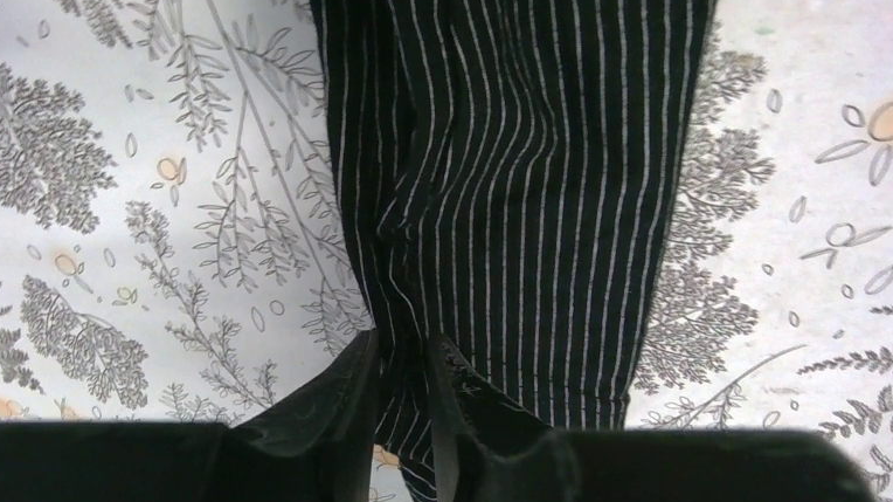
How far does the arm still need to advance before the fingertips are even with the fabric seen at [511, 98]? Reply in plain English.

The approach-axis offset between the TCP and the fabric seen at [511, 98] is 1.8in.

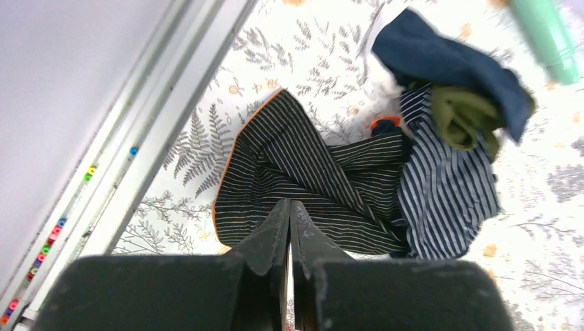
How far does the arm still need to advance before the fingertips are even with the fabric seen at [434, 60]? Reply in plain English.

The approach-axis offset between the TCP and the fabric seen at [434, 60] is 6.7in.

